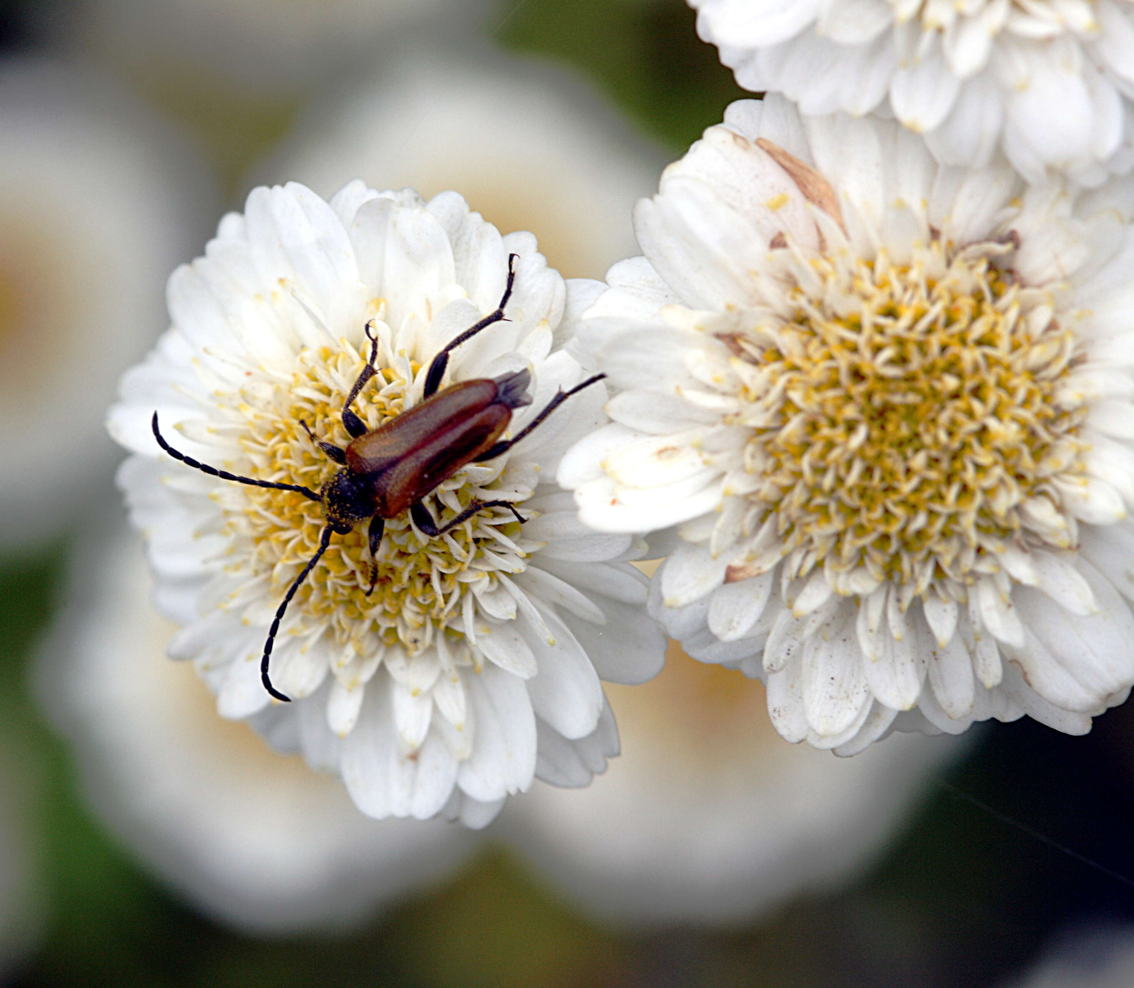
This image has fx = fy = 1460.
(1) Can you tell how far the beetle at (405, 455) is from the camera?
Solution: Depth: 5.0 cm.
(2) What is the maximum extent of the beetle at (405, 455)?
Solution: Looks like 1.5 cm.
